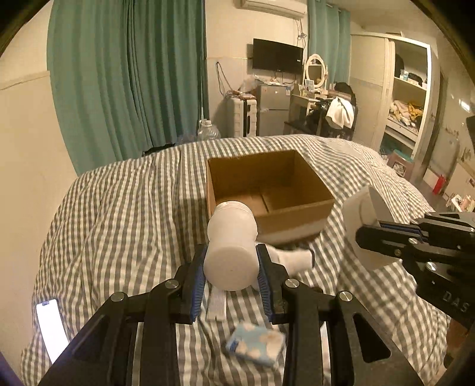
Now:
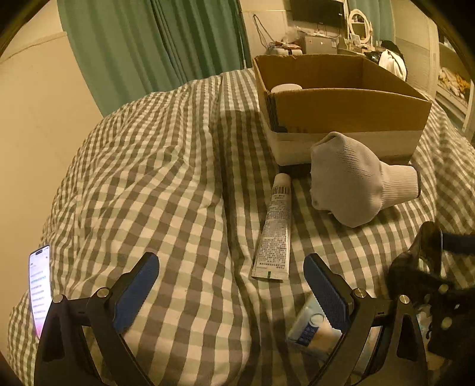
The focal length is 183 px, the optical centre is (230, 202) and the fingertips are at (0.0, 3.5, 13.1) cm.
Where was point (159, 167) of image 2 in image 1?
[146, 256]
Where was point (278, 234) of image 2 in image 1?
[219, 296]
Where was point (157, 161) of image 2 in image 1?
[143, 251]
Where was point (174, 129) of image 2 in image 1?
[148, 220]
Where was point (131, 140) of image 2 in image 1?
[117, 225]
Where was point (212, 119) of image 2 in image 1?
[173, 206]
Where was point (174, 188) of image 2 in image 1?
[159, 272]
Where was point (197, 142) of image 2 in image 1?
[165, 229]
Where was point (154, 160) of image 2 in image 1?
[141, 250]
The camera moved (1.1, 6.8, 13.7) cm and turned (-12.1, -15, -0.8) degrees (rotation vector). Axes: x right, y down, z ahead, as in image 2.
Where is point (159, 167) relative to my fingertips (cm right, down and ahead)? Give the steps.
In image 1: (146, 256)
Lens distortion: too large to triangulate
Estimated depth ≈ 18.9 cm
Right of the camera ≈ -7.9 cm
Down from the camera ≈ -3.8 cm
From the fingertips = (right, down, depth) - fingertips = (-7.9, -3.8, 18.9) - (0.0, 3.5, 13.1) = (-7.9, -7.3, 5.8) cm
Would closing now pinch that exact spot? no
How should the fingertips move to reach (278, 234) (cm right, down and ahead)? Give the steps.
In image 1: (219, 296)
Lens distortion: too large to triangulate
Estimated depth ≈ 16.5 cm
Right of the camera ≈ 4.5 cm
Down from the camera ≈ 3.0 cm
From the fingertips = (right, down, depth) - fingertips = (4.5, 3.0, 16.5) - (0.0, 3.5, 13.1) = (4.5, -0.5, 3.4) cm
Would closing now pinch that exact spot? no
